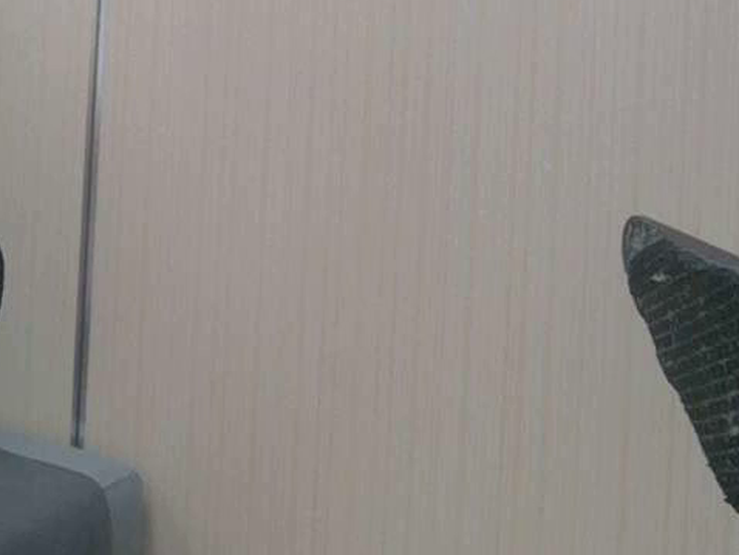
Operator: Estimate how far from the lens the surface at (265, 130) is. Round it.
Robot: 0.99 m
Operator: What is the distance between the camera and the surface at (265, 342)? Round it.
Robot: 1.01 m
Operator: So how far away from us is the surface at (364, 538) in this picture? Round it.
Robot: 0.99 m
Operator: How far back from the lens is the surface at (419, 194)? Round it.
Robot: 0.94 m
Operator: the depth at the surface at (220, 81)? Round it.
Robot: 1.00 m
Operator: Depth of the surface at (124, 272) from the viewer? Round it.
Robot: 1.05 m
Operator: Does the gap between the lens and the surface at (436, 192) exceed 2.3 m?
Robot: No
